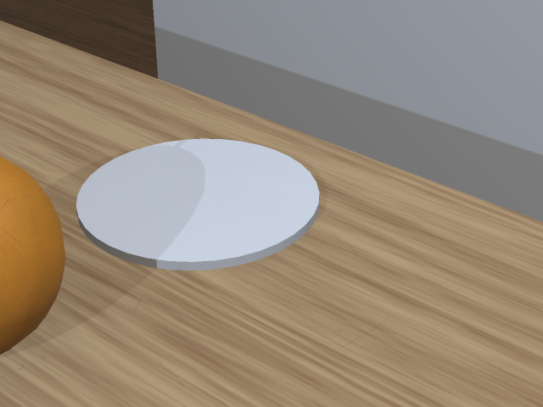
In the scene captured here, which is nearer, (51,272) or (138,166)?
(51,272)

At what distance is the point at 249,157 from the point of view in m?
0.468

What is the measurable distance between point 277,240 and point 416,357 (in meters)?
0.082

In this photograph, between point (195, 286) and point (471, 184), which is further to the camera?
point (471, 184)

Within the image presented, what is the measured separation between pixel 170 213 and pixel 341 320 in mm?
94

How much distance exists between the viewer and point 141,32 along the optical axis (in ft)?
8.433

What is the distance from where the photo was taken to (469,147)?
33.63 inches

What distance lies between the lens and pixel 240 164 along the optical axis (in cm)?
46.2

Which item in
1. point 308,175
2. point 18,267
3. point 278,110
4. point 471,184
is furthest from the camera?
point 278,110

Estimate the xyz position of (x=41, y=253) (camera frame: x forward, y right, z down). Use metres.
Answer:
(0.330, -0.073, 0.016)

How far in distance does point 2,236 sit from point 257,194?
5.63 inches

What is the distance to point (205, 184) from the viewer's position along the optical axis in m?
0.447

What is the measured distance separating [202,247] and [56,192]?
0.272 feet

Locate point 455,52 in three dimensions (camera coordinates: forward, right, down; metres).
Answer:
(0.826, 0.145, -0.119)

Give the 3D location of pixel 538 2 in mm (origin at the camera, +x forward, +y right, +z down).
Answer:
(761, 194, -147)

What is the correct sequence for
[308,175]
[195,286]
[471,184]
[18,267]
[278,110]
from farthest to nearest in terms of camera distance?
[278,110]
[471,184]
[308,175]
[195,286]
[18,267]

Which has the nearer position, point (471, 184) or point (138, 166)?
point (138, 166)

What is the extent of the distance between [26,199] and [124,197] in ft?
0.353

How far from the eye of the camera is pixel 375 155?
925 millimetres

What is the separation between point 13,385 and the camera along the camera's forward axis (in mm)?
342

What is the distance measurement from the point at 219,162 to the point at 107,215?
6.3 centimetres

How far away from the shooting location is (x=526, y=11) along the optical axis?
77.0 cm

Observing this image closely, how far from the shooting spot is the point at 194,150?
1.554 feet
